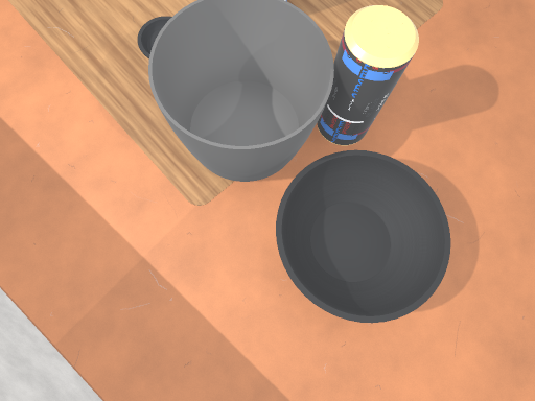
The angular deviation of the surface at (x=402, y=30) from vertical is 90 degrees.
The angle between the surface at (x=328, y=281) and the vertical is 49 degrees.
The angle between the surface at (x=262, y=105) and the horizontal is 0 degrees.
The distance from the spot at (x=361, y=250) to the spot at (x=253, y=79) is 20.5 centimetres.
